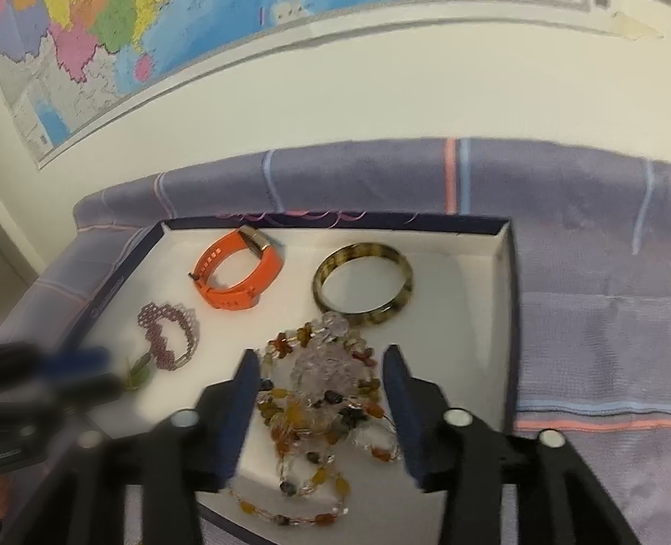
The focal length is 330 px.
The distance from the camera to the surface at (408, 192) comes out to 25.3 cm.
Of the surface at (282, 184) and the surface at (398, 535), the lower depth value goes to the surface at (398, 535).
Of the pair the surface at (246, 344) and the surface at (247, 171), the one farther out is the surface at (247, 171).
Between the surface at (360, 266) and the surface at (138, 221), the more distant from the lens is the surface at (138, 221).
